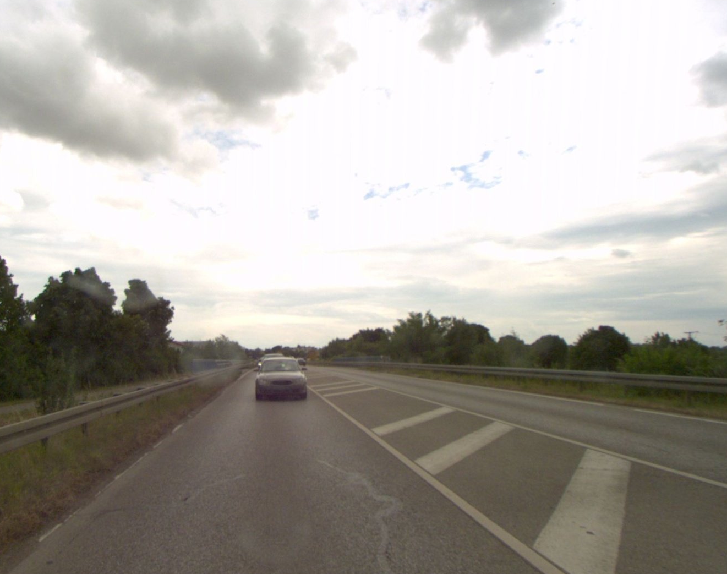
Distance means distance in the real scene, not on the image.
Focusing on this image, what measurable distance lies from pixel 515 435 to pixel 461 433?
3.06 feet

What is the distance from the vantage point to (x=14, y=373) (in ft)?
68.2

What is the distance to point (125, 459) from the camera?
6.84m

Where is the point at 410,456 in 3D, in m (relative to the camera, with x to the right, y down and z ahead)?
(0.67, 2.63, 7.81)

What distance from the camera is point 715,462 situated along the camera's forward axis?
25.5ft

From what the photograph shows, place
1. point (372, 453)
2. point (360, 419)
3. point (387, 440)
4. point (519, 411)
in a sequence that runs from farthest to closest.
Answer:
point (519, 411), point (360, 419), point (387, 440), point (372, 453)

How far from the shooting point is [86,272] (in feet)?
92.5

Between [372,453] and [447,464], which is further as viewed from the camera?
[372,453]

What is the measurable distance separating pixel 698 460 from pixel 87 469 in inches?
333

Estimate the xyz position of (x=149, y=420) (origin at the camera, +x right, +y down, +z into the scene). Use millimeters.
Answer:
(-4797, 2936, 10243)

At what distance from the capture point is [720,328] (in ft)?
47.9

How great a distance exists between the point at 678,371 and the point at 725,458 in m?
8.75

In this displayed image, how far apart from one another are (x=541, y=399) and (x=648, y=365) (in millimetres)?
2947

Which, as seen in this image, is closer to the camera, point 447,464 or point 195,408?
point 447,464

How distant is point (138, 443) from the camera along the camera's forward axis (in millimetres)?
7835

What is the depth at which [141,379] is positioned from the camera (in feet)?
100

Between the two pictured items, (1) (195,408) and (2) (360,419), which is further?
(1) (195,408)

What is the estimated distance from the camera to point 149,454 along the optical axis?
753 centimetres

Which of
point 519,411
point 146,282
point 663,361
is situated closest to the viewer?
point 519,411

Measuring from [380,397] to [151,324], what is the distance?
78.6ft

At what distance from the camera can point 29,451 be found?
17.3 feet

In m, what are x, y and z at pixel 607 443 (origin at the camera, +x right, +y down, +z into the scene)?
(3.96, 2.68, 9.17)

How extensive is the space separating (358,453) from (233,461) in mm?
2048
